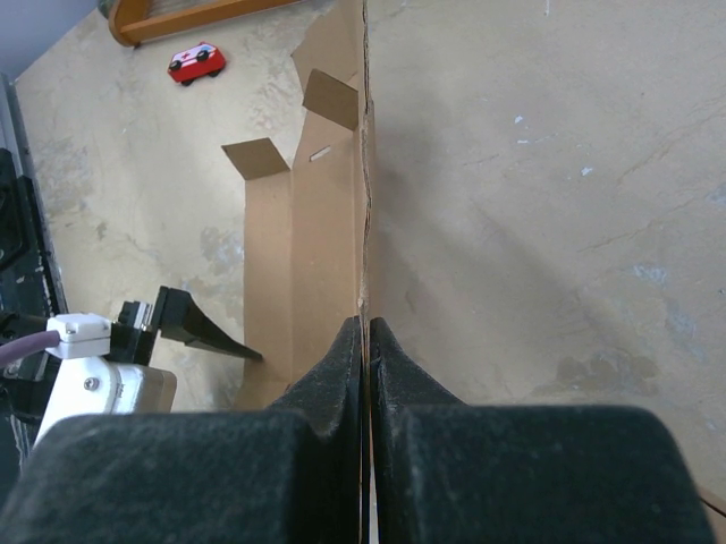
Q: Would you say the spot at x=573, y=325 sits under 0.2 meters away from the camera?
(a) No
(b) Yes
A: a
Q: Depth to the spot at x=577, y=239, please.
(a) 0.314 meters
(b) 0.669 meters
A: a
